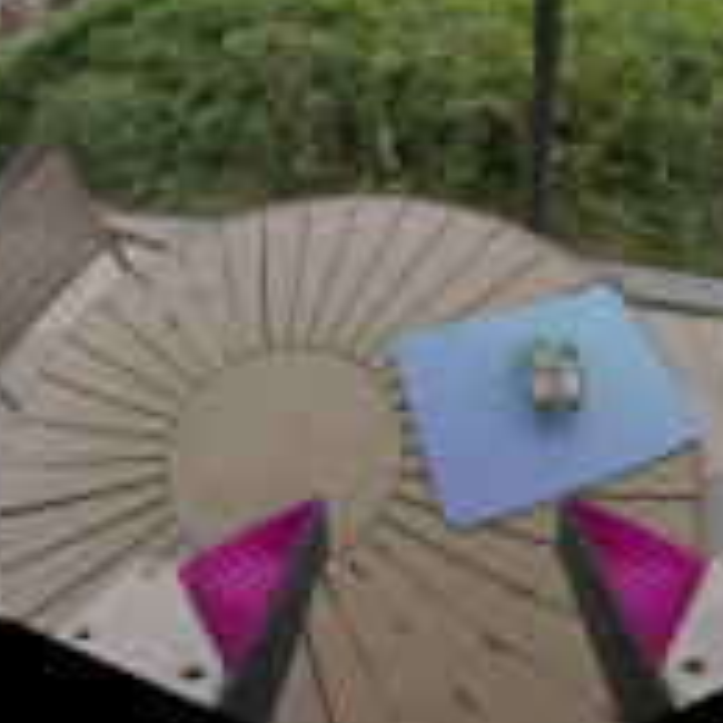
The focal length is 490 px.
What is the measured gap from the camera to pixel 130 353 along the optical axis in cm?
57.3

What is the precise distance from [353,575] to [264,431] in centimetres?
17.0

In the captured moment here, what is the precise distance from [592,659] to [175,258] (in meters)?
0.702

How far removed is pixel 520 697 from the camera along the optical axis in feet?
0.950

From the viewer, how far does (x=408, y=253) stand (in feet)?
1.975

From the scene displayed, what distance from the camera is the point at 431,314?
21.06 inches

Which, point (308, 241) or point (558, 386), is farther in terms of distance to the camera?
point (308, 241)

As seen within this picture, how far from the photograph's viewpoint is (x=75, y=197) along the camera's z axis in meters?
0.954

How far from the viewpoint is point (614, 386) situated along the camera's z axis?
17.00 inches

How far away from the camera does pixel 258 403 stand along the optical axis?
0.497 metres

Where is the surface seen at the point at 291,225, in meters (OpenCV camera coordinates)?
(-0.104, -0.193, 0.679)

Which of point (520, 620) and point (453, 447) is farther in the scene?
point (453, 447)

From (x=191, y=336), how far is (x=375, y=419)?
0.260 m

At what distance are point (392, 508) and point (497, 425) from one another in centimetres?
12.3

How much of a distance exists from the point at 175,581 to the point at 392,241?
56.6 centimetres

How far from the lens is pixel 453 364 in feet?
1.585

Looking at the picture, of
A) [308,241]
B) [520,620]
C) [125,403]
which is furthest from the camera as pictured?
[308,241]

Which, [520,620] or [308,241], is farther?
[308,241]

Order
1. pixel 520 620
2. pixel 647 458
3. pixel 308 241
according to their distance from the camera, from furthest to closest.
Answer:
pixel 308 241 > pixel 647 458 > pixel 520 620

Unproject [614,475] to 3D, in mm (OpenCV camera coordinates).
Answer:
(218, 106, 380)

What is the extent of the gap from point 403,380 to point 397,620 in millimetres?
230

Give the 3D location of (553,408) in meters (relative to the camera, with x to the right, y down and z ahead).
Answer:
(0.170, 0.045, 0.412)

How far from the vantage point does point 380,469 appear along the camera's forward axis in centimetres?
43.1
